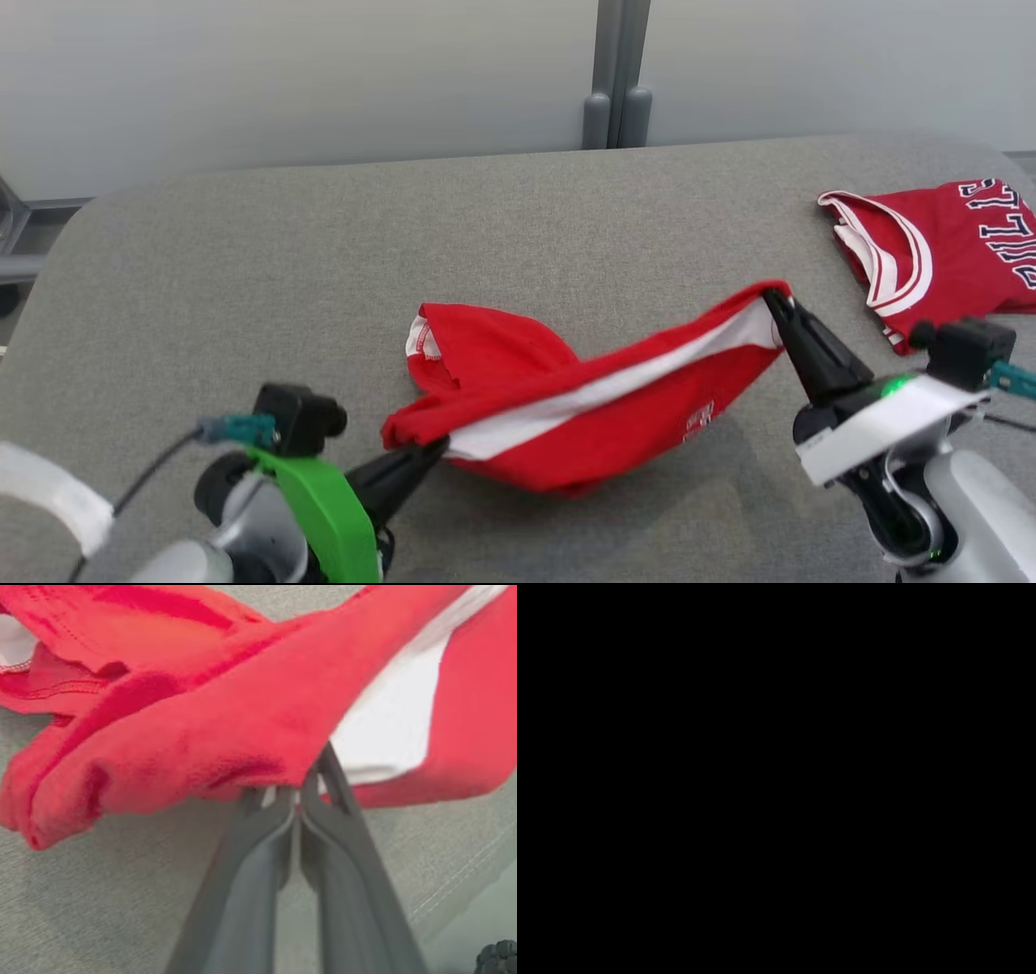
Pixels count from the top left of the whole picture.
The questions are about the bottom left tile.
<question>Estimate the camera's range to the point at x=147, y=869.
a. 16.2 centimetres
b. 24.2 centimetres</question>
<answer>b.</answer>
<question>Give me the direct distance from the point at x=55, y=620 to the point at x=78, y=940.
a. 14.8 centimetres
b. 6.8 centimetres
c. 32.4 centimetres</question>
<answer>a.</answer>
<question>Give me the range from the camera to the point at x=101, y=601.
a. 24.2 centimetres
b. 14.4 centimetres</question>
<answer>a.</answer>
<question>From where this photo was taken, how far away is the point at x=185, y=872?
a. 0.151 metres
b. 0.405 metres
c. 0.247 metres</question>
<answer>c.</answer>
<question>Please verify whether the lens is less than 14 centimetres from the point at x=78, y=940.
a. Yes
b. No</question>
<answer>b.</answer>
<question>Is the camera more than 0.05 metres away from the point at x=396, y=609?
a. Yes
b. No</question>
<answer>a.</answer>
